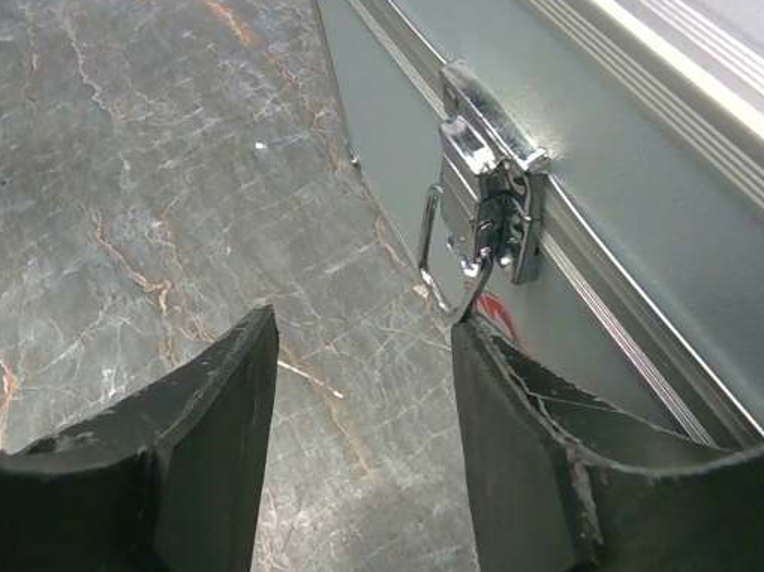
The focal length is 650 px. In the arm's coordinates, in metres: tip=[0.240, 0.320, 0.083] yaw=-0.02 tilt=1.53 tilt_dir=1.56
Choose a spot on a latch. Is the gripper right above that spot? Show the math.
Latch: at (486, 192)
Going straight down, the gripper lands at: (393, 436)
Error right in the picture ≈ 0.027 m
Error up in the picture ≈ -0.001 m
Picture right, in the arm's axes = (cos(yaw), sin(yaw)) = (cos(-0.02), sin(-0.02)) = (1.000, -0.020)
Picture up, in the arm's axes = (-sin(yaw), cos(yaw)) = (0.020, 1.000)
Move = error right × picture right + error up × picture up = 0.027 × (1.000, -0.020) + (-0.001) × (0.020, 1.000) = (0.027, -0.002) m
New position = tip + move = (0.240, 0.320) + (0.027, -0.002) = (0.267, 0.318) m
Distance to move = √(0.027² + (-0.002)²) = 0.027 m
Lined up (within 0.02 m)? 0.027 ≥ 0.02, so no
